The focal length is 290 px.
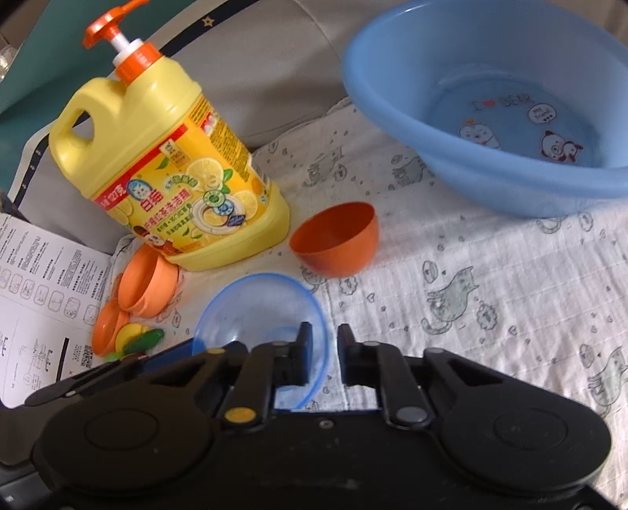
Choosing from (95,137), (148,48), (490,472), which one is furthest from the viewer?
(95,137)

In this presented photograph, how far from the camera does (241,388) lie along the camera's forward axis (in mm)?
66

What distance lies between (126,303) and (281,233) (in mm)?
227

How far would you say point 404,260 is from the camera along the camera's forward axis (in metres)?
0.210

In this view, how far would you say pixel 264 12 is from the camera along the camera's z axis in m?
0.228

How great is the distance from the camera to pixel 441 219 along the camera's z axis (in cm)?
21.1

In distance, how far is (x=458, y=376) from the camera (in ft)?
0.242

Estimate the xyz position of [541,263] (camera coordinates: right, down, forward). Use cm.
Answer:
(15.1, 0.3, 16.3)

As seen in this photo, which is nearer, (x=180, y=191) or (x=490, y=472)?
(x=490, y=472)

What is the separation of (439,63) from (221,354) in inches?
12.74

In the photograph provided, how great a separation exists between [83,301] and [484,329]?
649mm

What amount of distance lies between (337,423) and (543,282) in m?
0.179

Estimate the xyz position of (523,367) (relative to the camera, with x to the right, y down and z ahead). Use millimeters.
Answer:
(123, 67, 141)

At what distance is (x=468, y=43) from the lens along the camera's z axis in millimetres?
219

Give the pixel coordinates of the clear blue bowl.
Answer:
[261, 326]

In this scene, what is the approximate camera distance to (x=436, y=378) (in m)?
0.074

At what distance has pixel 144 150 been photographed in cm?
16.9

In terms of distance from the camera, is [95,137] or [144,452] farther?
[95,137]
